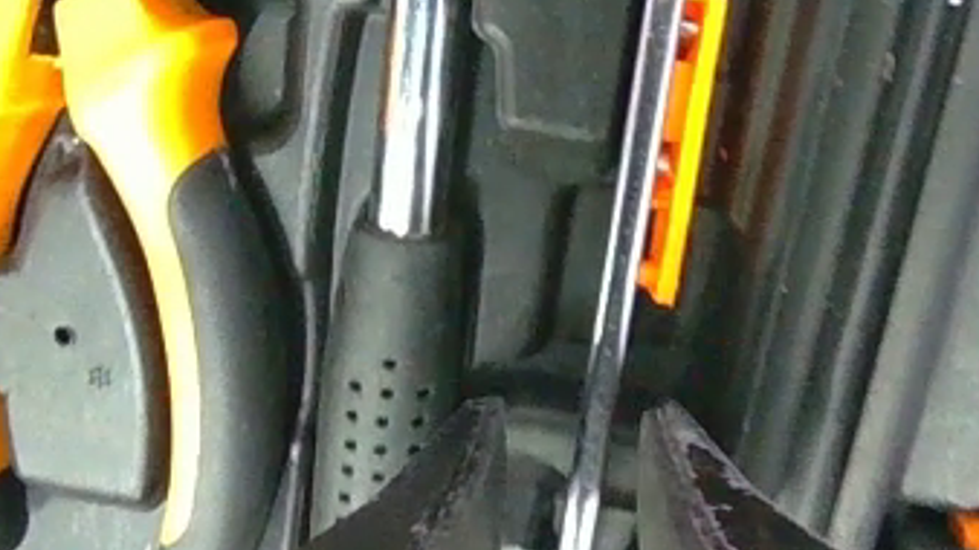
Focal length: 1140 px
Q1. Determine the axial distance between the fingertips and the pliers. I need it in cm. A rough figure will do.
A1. 2 cm.

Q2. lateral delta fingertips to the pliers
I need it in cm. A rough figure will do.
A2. Left by 5 cm.

